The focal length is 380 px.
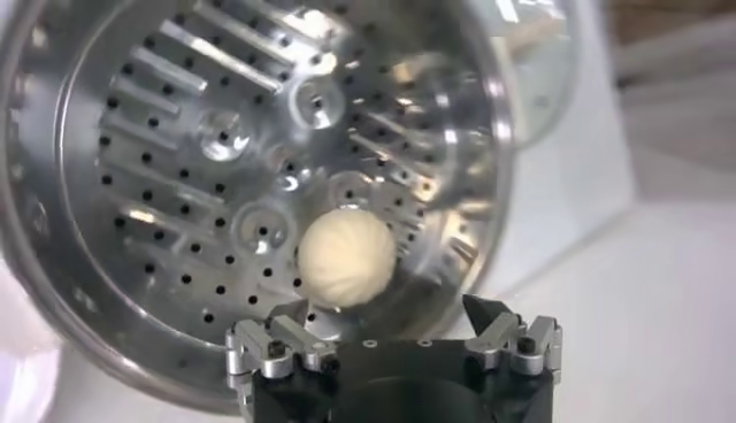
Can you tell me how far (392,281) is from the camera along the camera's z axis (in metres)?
0.305

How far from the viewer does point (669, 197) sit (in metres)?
0.646

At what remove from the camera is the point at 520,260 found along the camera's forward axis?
57.1 centimetres

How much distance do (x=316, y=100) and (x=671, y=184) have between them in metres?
0.706

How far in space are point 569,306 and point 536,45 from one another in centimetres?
34.5

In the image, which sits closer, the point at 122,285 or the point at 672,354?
the point at 122,285

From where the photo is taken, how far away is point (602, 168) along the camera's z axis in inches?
24.19

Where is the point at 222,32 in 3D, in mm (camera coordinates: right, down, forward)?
(-100, -126, 255)

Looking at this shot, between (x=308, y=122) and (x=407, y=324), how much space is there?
166 mm

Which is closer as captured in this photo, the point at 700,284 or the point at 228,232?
the point at 228,232

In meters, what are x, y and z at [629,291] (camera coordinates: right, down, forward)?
(0.331, 0.093, 0.480)

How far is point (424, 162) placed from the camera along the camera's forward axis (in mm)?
324

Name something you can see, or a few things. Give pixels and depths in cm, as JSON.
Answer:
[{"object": "baozi", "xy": [346, 258], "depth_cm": 26.3}, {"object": "tray", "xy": [194, 150], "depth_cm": 25.9}]

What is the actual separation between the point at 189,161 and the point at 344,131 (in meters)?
0.114

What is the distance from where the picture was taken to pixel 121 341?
0.210 metres

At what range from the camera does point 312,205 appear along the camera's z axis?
0.293 m

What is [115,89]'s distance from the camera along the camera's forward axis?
0.774 ft

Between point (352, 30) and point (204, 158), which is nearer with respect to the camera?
point (204, 158)
